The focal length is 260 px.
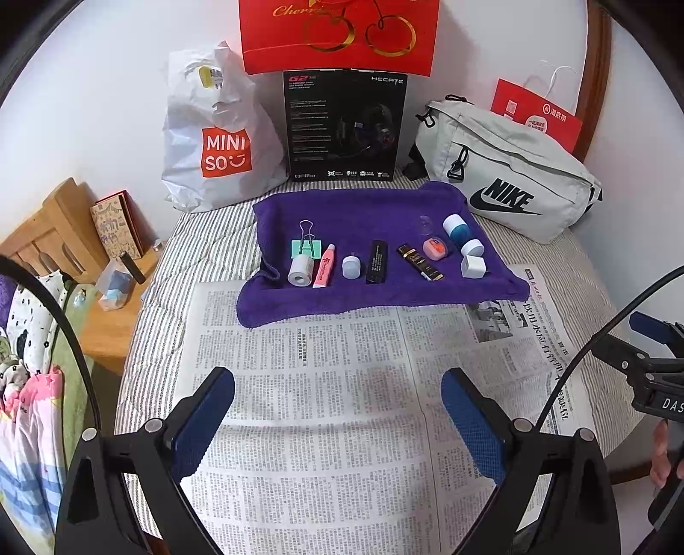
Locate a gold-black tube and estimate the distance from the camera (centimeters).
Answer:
(419, 261), 34.9 centimeters

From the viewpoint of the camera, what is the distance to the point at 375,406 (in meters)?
0.250

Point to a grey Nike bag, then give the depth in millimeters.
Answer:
[505,170], 357 millimeters

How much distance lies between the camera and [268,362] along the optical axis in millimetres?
280

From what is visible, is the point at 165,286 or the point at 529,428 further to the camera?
the point at 165,286

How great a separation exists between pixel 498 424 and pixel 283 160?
1.716 feet

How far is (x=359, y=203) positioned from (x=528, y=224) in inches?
12.99

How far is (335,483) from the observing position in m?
0.201

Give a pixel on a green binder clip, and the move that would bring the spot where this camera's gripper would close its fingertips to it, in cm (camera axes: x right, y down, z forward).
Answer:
[306, 246], offset (-4.3, -10.3, 22.6)

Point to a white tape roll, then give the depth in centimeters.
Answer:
(300, 270), 31.7 centimeters

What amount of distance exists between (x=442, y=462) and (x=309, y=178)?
51.6cm

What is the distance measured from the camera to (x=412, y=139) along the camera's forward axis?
19.80 inches

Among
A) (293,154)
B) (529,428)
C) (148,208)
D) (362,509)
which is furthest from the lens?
(148,208)

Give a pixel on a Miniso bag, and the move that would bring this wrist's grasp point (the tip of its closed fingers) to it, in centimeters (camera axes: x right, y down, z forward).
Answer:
[213, 141], offset (-19.7, -28.1, 19.8)

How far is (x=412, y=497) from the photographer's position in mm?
191

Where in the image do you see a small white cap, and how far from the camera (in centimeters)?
(351, 266), 33.2 centimeters

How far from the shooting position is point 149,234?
0.643m

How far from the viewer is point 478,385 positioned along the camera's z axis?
25.8 centimetres

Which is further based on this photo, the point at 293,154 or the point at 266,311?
the point at 293,154

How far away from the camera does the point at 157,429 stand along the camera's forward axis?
2.40 inches

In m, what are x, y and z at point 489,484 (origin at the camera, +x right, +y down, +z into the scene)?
(0.160, 0.199, 0.189)

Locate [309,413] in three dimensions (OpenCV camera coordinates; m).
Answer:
(-0.029, 0.117, 0.245)

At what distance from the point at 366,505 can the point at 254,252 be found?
35.9 cm
